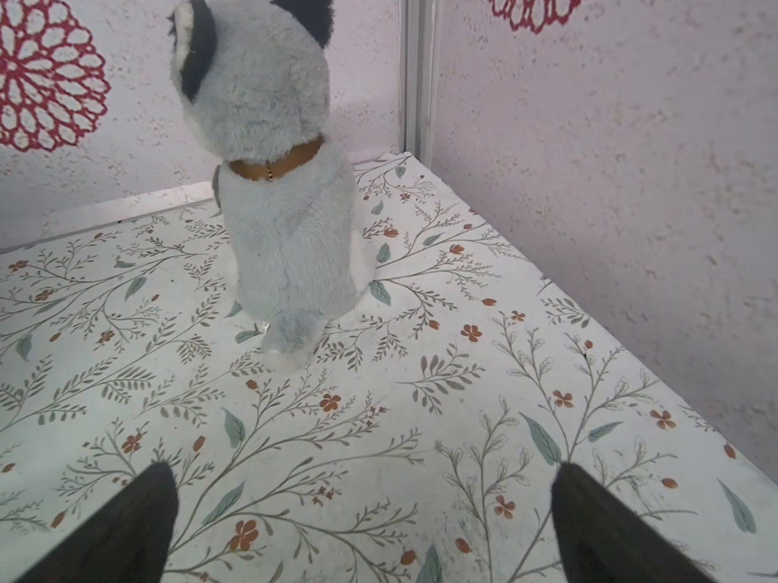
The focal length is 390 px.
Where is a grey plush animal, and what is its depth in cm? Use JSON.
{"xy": [249, 43], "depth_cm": 24.7}
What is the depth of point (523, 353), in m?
0.305
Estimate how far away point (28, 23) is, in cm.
39.4
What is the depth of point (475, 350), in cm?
31.0
